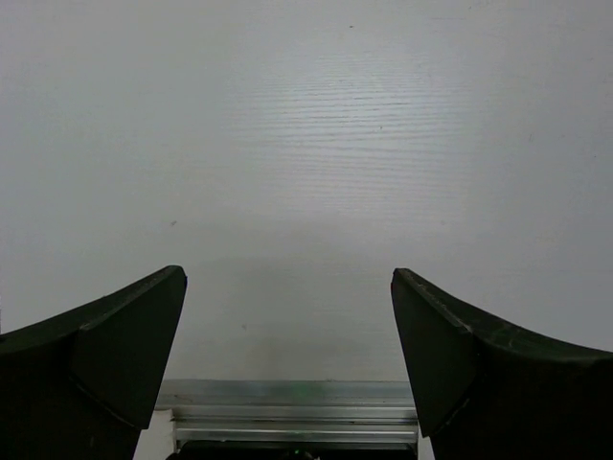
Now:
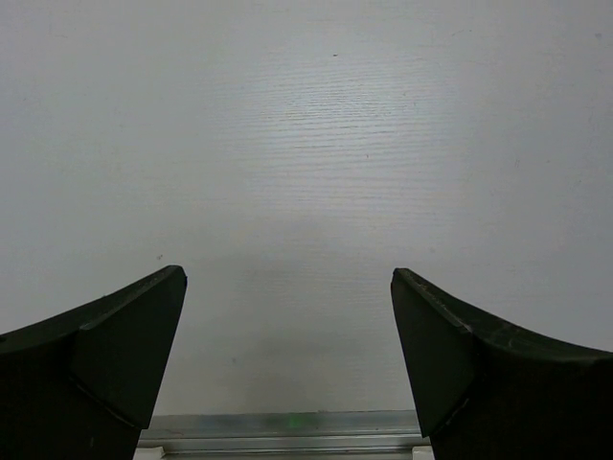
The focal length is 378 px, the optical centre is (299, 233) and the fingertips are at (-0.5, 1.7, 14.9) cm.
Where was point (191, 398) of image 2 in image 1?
[199, 364]
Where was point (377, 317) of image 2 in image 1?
[383, 302]
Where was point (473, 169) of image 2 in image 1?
[486, 143]
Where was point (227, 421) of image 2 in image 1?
[235, 387]
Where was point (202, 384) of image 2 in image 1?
[211, 352]
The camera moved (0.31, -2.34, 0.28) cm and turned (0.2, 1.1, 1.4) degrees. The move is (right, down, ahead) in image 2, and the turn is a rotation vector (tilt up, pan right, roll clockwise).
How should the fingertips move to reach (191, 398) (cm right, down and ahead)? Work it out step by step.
In image 1: (199, 364)
Lens distortion: small
Corrected for the turn = (199, 364) rotated by (-0.2, -1.1, -1.4) degrees = (194, 369)
Parallax in y = 369 - 398 = -29 px
Pixels from centre = 369 - 233 = 136 px
Depth = (focal length * move down - pixels from centre * move ahead) / parallax = (378 * (-2.34) - 136 * 0.28) / (-29) = (-884.52 - 38.08) / (-29) = -922.6 / (-29) = 31.8 cm
Right of the camera: about -9.2 cm
Down from the camera: about 14.0 cm
Offset = (right, down, depth) - fingertips = (-9.2, 14.0, 31.8) - (-0.5, 1.7, 14.9) = (-8.7, 12.3, 16.9) cm
Between the fingers? no
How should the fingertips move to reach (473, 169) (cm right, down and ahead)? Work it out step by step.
In image 1: (486, 143)
Lens distortion: small
Corrected for the turn = (486, 143) rotated by (-0.2, -1.1, -1.4) degrees = (475, 141)
Parallax in y = 141 - 169 = -28 px
Pixels from centre = 141 - 233 = -92 px
Depth = (focal length * move down - pixels from centre * move ahead) / parallax = (378 * (-2.34) - (-92) * 0.28) / (-28) = (-884.52 - (-25.76)) / (-28) = -858.76 / (-28) = 30.7 cm
Right of the camera: about 14.3 cm
Down from the camera: about -5.3 cm
Offset = (right, down, depth) - fingertips = (14.3, -5.3, 30.7) - (-0.5, 1.7, 14.9) = (14.8, -7.0, 15.8) cm
Between the fingers? no
